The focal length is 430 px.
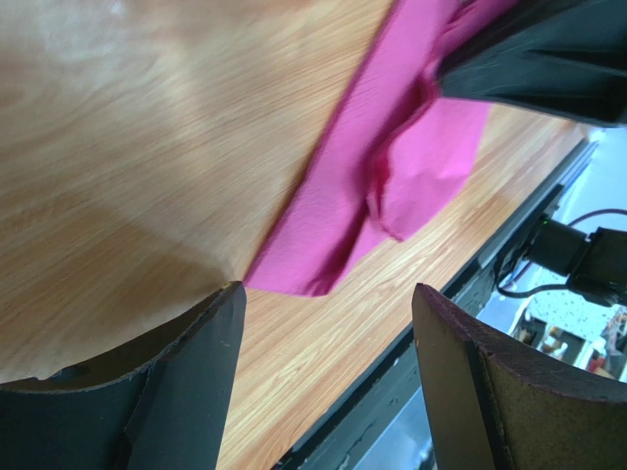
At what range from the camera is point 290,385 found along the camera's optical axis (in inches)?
9.23

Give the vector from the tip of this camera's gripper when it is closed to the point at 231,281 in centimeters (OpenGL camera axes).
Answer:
(-3.5, 0.4, -0.6)

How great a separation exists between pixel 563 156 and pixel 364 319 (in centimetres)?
43.1

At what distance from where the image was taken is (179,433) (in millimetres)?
85

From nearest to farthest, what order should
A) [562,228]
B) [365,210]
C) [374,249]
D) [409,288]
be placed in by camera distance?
[365,210] → [374,249] → [409,288] → [562,228]

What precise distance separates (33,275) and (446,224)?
0.856ft

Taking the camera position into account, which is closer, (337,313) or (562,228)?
(337,313)

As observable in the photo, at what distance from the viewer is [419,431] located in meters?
0.624

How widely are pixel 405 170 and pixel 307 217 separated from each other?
0.179 feet

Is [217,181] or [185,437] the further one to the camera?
[217,181]

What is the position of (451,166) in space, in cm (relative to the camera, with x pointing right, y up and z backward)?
(7.6, 3.8, -23.1)

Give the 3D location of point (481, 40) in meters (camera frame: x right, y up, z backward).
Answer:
(0.071, 0.082, -0.176)

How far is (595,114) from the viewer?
0.178m

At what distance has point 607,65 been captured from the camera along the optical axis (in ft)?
0.532

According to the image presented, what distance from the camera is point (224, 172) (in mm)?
129

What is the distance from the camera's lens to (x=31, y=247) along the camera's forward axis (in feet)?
0.319

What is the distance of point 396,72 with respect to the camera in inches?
6.67

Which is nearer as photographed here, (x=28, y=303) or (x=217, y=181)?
(x=28, y=303)

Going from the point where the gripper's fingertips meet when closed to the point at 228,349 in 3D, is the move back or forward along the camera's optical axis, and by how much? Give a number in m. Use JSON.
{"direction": "back", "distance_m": 0.025}

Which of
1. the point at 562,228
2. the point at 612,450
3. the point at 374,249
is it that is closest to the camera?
the point at 612,450

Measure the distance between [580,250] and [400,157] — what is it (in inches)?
16.94

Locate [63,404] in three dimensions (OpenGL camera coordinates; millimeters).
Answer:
(-28, -19, -49)

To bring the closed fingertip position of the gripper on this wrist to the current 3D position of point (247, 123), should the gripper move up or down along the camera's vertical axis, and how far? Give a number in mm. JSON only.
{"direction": "up", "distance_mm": 54}

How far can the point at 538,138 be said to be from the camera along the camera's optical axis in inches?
15.58

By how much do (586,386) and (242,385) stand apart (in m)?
0.159

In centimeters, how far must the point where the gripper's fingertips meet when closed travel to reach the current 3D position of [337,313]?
9.0

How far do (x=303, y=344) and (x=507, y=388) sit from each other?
0.529ft
